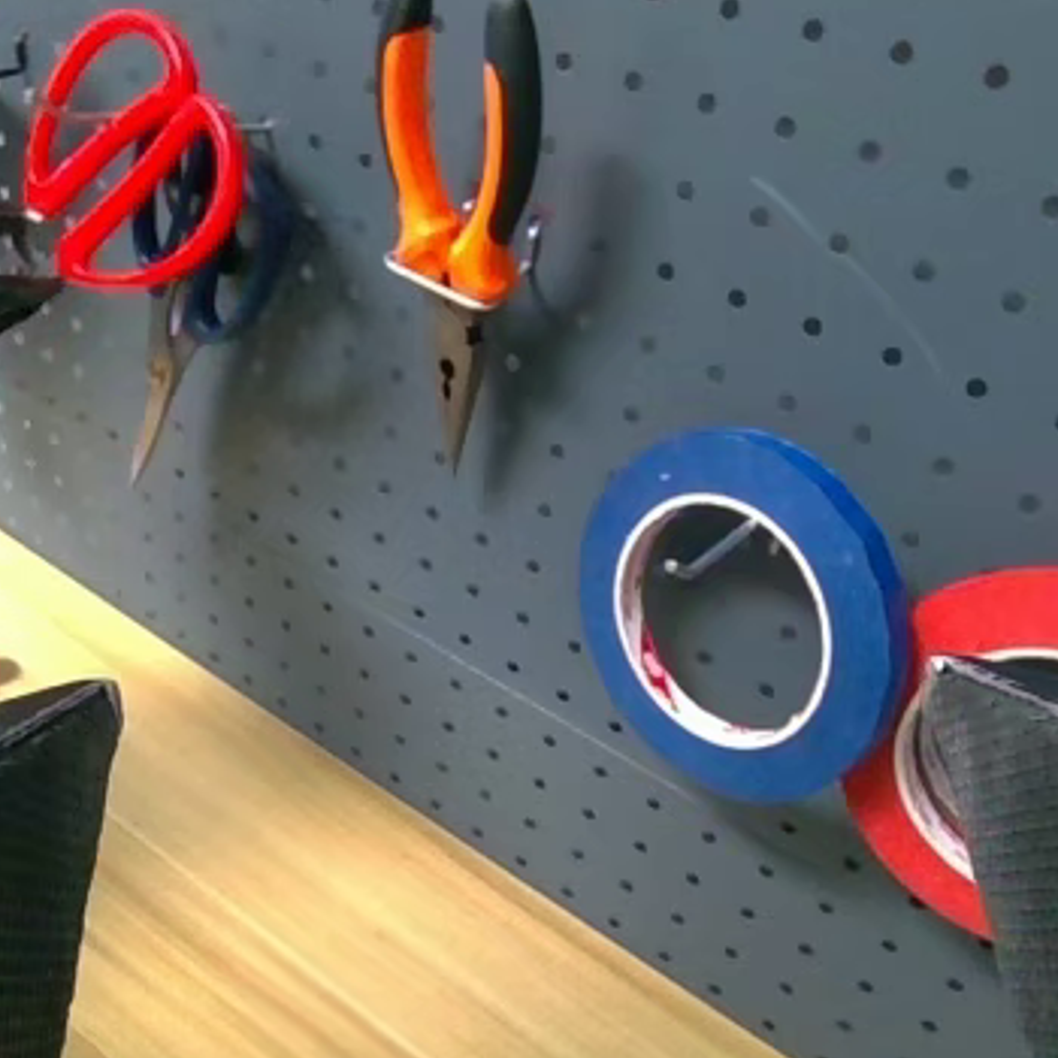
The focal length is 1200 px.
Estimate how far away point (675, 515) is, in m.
0.37
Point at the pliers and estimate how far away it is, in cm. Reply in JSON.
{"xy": [457, 258], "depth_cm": 36.0}
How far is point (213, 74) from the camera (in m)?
0.44
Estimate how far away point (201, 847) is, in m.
0.51
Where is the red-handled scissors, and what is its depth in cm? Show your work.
Pixel: (170, 116)
Edge pixels: (34, 211), (216, 103)
Apparent size = sqrt((216 - 34)^2 + (211 - 103)^2) = 212 px
Real size: about 7.0 cm
Distance from the camera = focal length * real size / apparent size = 1200 * 7.0 / 212 = 39.6 cm
